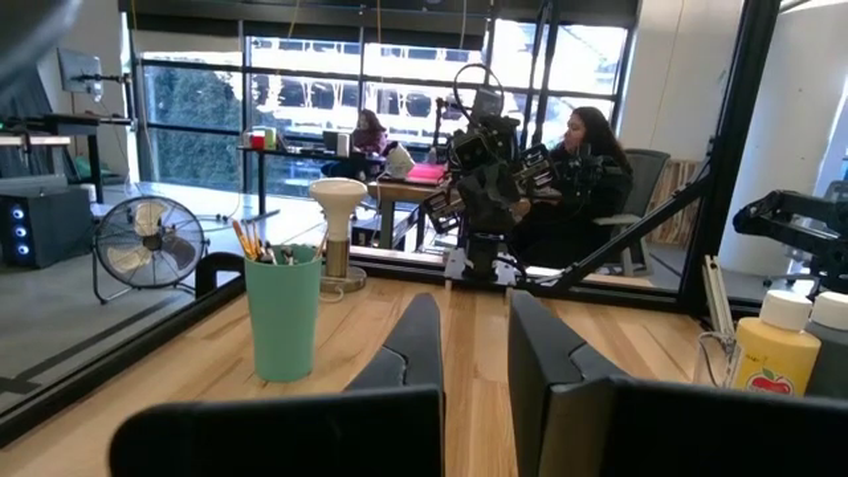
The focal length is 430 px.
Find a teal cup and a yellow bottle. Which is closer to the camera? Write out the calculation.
Teal cup: pixel (284, 285), depth: about 41.7 cm
Yellow bottle: pixel (775, 351), depth: about 30.9 cm
Comparison: 30.9 < 41.7
Closer to the camera: yellow bottle
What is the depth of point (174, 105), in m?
4.497
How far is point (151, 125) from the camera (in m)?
4.556
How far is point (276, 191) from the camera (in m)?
4.467
